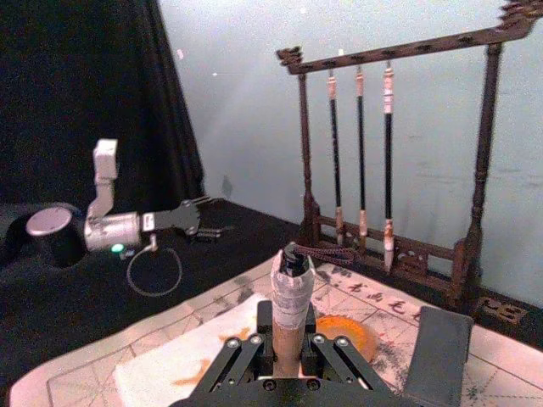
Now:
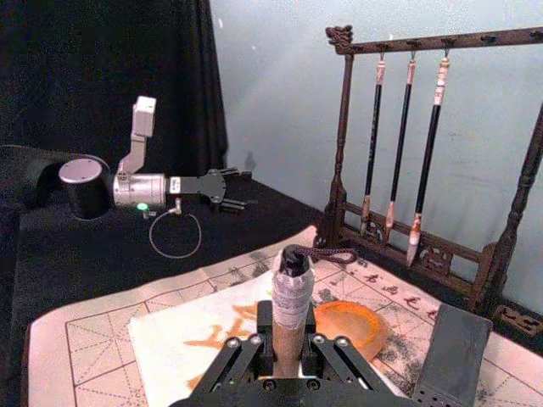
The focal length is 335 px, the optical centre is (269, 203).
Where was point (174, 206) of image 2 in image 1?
[149, 243]
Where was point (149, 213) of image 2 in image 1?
[125, 253]
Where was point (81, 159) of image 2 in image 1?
[49, 209]
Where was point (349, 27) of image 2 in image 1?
[298, 48]
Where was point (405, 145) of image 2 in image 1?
[369, 153]
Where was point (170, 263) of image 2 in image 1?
[152, 301]
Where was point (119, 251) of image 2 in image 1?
[98, 296]
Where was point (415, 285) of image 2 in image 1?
[398, 289]
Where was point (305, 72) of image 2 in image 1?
[265, 94]
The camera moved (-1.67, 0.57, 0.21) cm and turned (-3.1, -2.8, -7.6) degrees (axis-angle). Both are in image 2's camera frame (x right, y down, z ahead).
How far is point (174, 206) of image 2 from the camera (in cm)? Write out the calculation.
In image 1: (149, 243)
Lens distortion: small
Without the rotation = (149, 243) rotated by (3.1, 2.8, 7.6) degrees = (165, 209)
Disparity in x = 165 - 174 = -9 px, too small to triangulate
Estimated depth ≈ 54.6 cm
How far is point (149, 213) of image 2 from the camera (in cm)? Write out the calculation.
In image 1: (125, 253)
Lens distortion: small
Without the rotation = (125, 253) rotated by (3.1, 2.8, 7.6) degrees = (141, 216)
Disparity in x = 141 - 149 = -8 px, too small to triangulate
Estimated depth ≈ 56.9 cm
